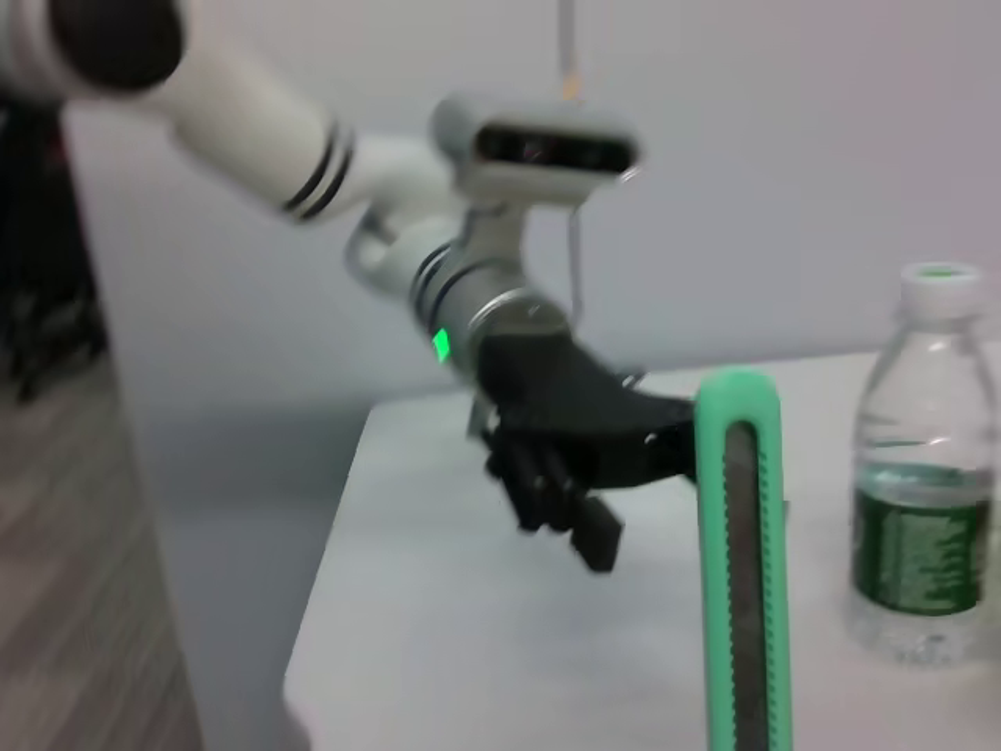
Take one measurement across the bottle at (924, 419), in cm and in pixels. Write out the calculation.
Real span ~ 18.2 cm
Edges: (920, 664), (928, 263)
Apparent span = sqrt((928 - 920)**2 + (664 - 263)**2) = 401 px
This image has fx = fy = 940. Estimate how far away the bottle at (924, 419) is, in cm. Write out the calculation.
Distance from the camera = focal length * real span / apparent span = 940 * 18.2 / 401 = 42.7 cm
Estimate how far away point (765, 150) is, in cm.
80.1
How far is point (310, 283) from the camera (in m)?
0.826
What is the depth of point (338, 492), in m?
0.892
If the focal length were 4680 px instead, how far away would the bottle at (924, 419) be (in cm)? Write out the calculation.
Distance from the camera = focal length * real span / apparent span = 4680 * 18.2 / 401 = 212.4 cm
